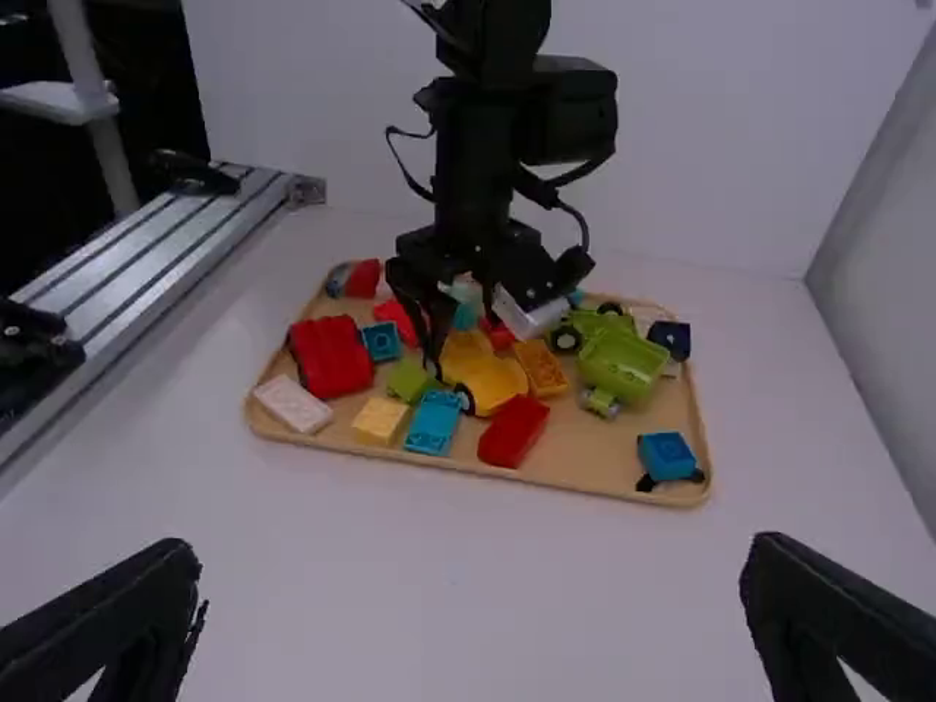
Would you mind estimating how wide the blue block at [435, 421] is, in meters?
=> 0.036 meters
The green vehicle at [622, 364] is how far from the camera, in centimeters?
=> 49.7 centimeters
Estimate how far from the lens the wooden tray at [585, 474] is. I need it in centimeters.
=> 44.8 centimeters
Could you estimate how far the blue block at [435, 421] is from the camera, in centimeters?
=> 45.1 centimeters
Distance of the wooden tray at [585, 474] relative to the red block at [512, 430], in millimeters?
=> 67 millimeters
